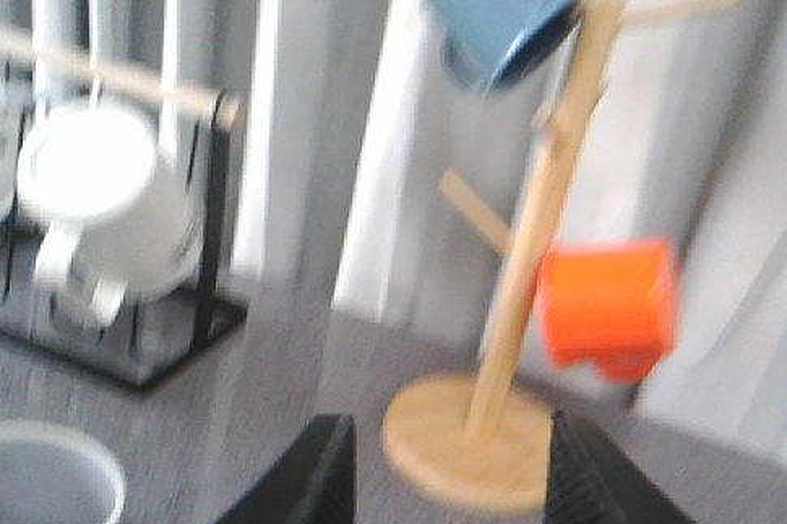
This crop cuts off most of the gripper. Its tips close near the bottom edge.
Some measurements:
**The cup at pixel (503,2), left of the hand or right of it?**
Right.

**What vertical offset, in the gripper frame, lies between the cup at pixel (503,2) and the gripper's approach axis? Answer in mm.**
Up 59 millimetres.

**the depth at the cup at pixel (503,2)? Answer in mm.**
435 millimetres.

